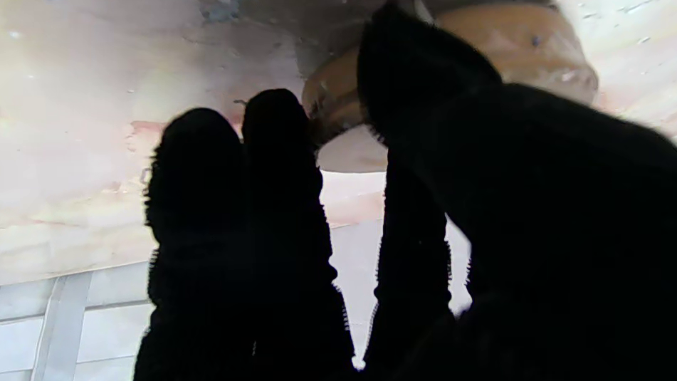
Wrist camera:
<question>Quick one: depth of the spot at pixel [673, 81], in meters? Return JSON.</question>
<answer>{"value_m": 0.161}</answer>
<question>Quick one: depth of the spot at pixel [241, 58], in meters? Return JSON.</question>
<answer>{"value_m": 0.105}</answer>
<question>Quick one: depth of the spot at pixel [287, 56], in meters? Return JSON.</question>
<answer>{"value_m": 0.107}</answer>
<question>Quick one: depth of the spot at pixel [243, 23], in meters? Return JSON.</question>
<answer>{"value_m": 0.091}</answer>
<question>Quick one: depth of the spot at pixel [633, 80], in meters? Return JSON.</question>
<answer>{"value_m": 0.153}</answer>
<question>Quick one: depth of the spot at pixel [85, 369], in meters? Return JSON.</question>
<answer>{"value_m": 0.386}</answer>
